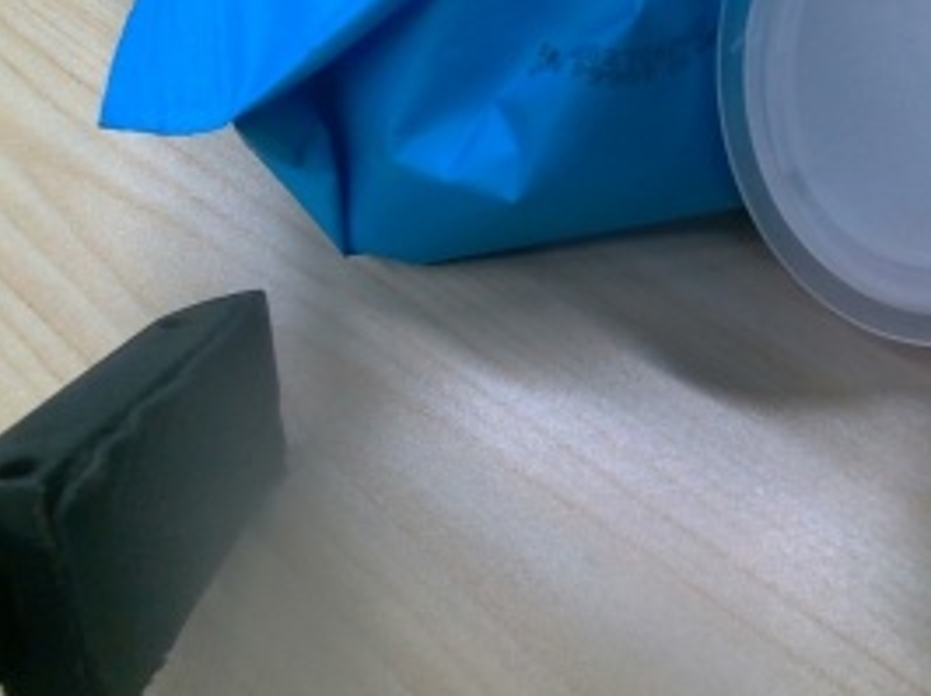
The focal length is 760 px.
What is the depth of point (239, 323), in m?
0.08
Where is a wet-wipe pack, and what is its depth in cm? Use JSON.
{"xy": [435, 15], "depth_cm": 8.7}
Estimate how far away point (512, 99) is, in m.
0.09
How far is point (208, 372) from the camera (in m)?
0.07
